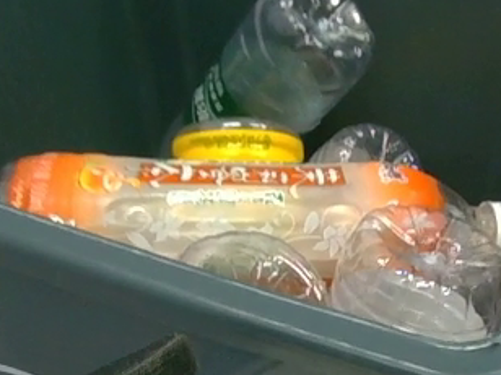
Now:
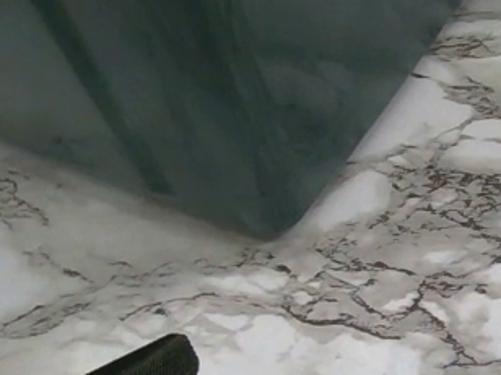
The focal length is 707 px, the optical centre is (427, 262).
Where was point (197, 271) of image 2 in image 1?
out of view
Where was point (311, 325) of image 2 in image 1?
out of view
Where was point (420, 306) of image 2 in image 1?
out of view
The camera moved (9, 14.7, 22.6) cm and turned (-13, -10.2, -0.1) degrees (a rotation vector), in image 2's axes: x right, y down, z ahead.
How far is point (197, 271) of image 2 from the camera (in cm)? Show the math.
Match in image 1: out of view, so can't triangulate
Estimated depth ≈ 23.0 cm
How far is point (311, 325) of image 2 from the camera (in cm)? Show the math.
Match in image 1: out of view, so can't triangulate
Estimated depth ≈ 21.8 cm
